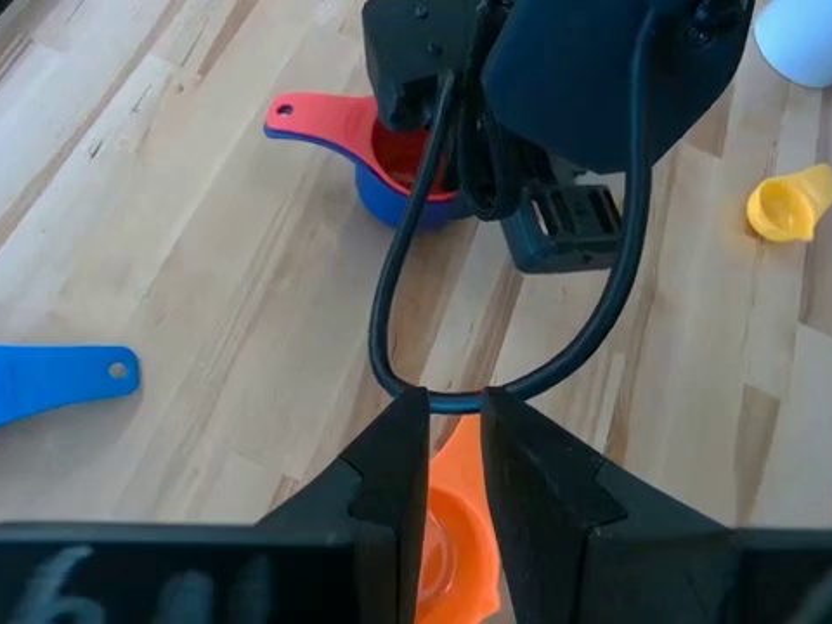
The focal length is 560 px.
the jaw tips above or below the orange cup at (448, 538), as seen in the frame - Above.
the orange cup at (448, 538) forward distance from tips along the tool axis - 15.3 cm.
